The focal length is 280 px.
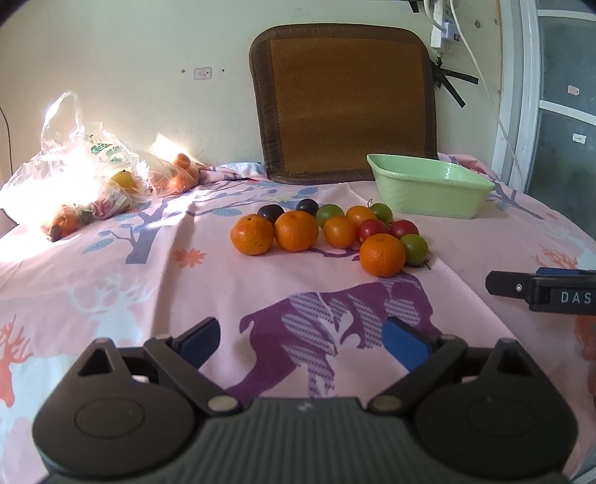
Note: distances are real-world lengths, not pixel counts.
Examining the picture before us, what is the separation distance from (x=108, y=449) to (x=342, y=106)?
564 mm

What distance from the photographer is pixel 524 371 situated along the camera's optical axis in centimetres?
6.4

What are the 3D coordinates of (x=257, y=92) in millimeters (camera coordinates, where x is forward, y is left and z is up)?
(444, 87, 302)

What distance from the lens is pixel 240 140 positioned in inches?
19.44

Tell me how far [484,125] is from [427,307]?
0.673 m

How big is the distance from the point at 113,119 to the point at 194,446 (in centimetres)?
58.5

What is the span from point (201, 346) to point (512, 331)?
20.6cm

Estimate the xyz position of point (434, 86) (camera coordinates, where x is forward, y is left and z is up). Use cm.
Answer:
(49.8, -29.8, 38.7)

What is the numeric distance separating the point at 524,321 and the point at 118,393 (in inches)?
9.93

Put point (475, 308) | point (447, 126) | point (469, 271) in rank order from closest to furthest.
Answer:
point (475, 308), point (469, 271), point (447, 126)

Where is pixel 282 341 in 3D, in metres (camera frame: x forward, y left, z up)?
(0.162, 0.014, -0.052)

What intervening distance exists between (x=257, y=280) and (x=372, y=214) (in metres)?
0.132

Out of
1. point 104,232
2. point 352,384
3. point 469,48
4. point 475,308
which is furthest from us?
point 469,48

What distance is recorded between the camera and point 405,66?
1.470 feet

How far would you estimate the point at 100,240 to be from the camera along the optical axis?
0.270m

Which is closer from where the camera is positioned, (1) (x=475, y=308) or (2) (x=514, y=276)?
(2) (x=514, y=276)

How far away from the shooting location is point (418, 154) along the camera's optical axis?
1.814ft

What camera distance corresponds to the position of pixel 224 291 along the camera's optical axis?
7.88 inches

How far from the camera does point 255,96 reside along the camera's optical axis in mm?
451

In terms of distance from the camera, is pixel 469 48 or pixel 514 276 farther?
pixel 469 48

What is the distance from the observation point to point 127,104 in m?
0.393

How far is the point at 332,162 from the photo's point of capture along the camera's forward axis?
20.63 inches

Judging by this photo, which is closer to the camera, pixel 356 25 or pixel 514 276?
pixel 514 276
